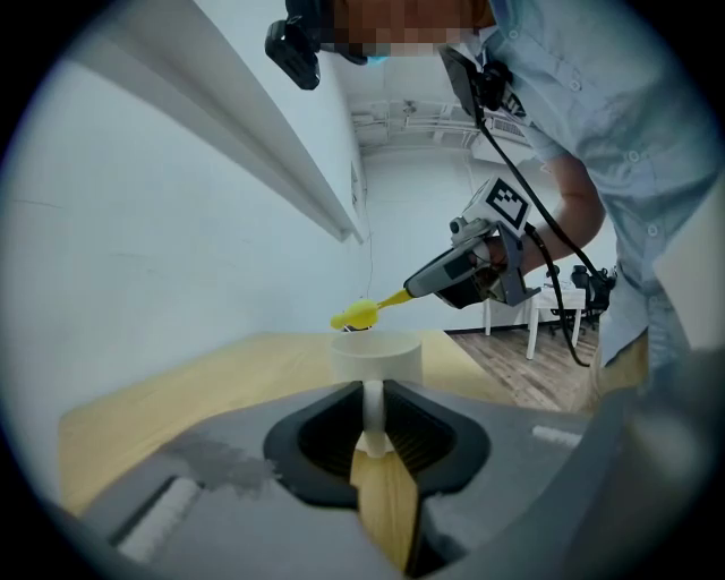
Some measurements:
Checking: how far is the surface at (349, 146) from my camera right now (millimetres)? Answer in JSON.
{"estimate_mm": 1437}
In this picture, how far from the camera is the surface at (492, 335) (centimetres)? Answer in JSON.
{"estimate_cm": 207.0}
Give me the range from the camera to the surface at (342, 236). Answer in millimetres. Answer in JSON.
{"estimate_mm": 1784}
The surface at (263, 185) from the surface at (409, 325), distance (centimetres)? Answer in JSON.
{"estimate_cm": 233.2}
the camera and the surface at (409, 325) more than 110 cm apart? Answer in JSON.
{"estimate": true}
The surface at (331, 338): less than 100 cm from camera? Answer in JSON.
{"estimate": true}
